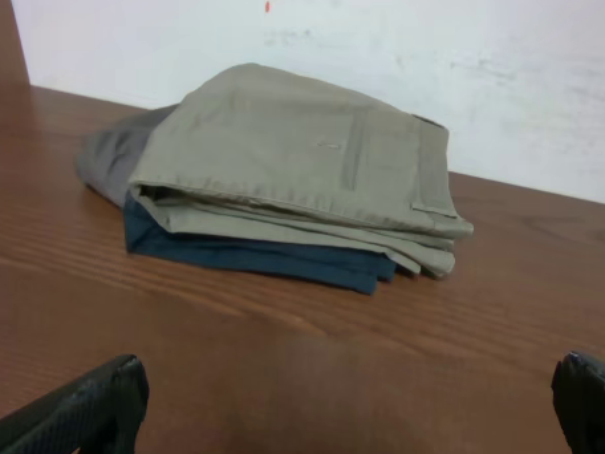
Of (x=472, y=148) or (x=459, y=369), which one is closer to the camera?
(x=459, y=369)

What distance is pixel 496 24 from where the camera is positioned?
0.472m

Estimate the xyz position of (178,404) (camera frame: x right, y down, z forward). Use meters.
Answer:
(-0.073, 0.105, 0.266)

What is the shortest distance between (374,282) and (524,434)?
0.508 feet

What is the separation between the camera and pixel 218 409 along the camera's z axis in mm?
265

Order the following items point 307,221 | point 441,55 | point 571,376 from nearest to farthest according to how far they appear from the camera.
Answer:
point 571,376 → point 307,221 → point 441,55

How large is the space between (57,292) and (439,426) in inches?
11.16

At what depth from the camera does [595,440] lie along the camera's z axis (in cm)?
7.6

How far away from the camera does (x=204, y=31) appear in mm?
559

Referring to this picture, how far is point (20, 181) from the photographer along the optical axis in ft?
1.488

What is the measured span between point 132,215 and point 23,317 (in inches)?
4.13

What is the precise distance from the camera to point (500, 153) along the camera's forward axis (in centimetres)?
55.1

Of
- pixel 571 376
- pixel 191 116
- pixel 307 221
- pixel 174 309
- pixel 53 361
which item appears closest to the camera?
pixel 571 376

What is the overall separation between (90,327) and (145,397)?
0.237 meters

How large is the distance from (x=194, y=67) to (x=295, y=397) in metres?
0.468

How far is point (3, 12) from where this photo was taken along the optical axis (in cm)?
59.6

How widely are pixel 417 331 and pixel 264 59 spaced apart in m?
0.399

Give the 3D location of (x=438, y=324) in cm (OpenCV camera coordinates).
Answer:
(11.0, 7.9, 33.8)

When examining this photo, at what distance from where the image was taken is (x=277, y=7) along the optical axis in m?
0.521

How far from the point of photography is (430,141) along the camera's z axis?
0.466 m

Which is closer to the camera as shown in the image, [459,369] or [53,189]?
[459,369]

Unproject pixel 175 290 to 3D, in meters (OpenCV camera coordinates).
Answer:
(-0.096, 0.049, 0.346)

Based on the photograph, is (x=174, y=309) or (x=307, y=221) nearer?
(x=174, y=309)
